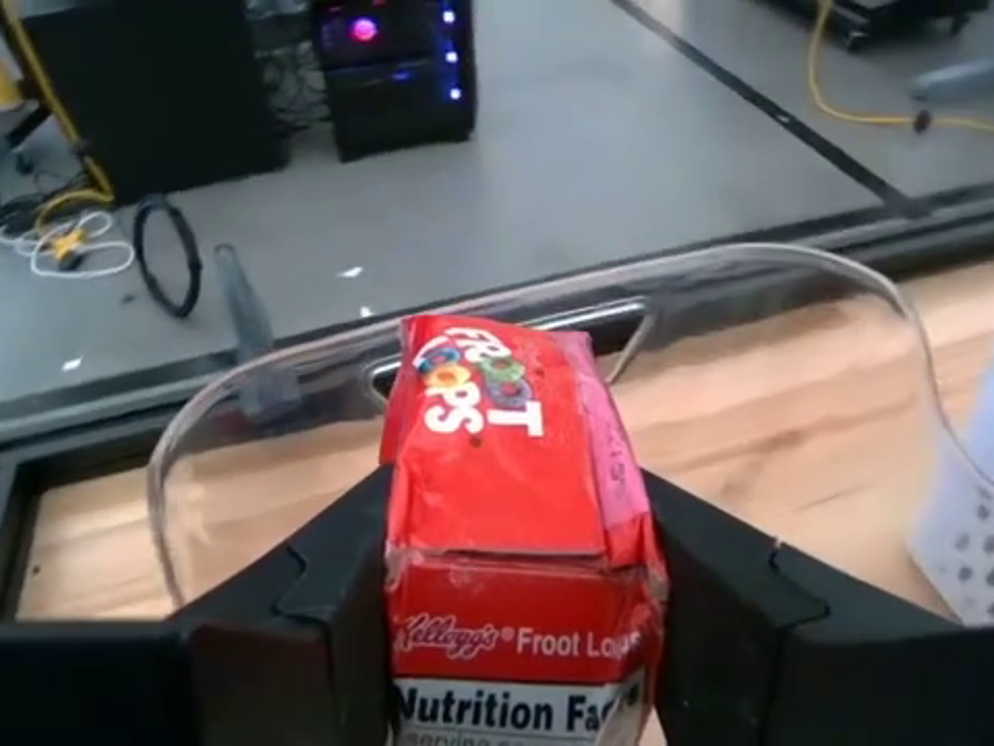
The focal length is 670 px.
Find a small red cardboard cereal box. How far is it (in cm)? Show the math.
Position in the image: (524, 566)
Edge pixels: (388, 531), (653, 531)
Apparent size = 653 - 388 = 265 px
Real size ~ 3.3 cm
Distance from the camera = focal length * real size / apparent size = 670 * 3.3 / 265 = 8.3 cm
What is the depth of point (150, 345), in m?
1.657
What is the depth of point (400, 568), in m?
0.077
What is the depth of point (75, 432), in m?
0.259
